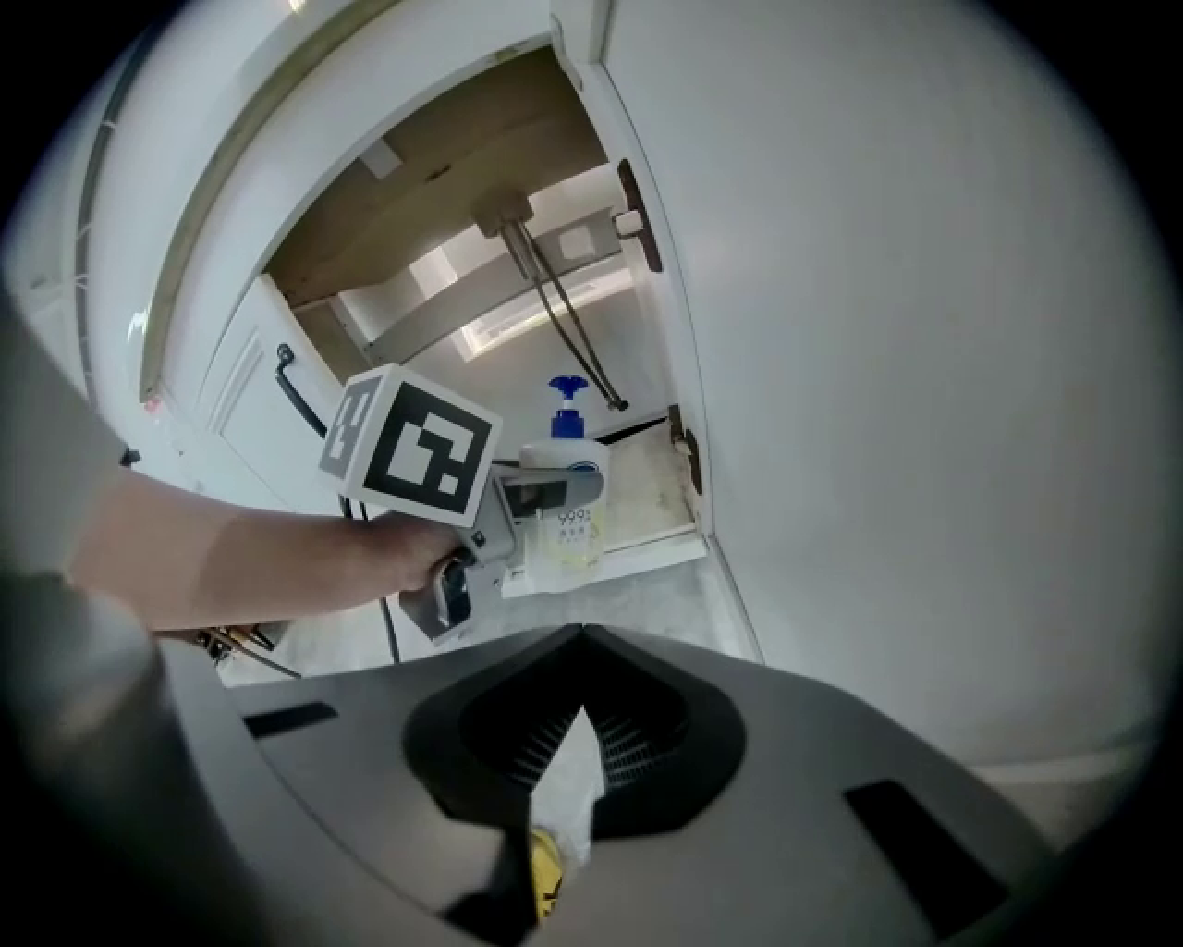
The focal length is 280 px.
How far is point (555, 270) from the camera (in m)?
0.448
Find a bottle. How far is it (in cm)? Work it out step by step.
Pixel: (564, 548)
Opposite edges: (564, 376), (564, 589)
Apparent size = 589 - 376 = 213 px
Actual size: about 19.6 cm
Distance = focal length * actual size / apparent size = 280 * 19.6 / 213 = 25.8 cm
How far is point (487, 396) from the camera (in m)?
0.656
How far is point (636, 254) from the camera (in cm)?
22.5
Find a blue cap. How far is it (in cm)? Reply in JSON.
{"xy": [564, 426], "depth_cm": 24.6}
